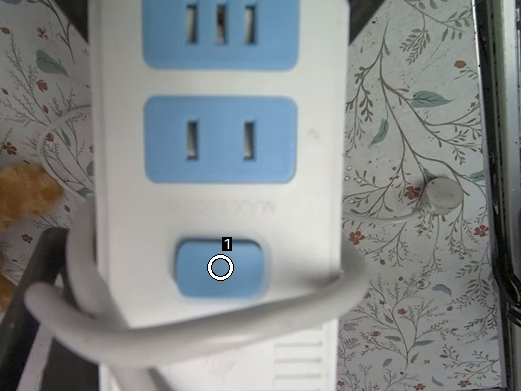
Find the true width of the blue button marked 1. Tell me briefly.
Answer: Best guess: 12 mm.
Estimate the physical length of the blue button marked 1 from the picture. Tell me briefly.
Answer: 20 mm.
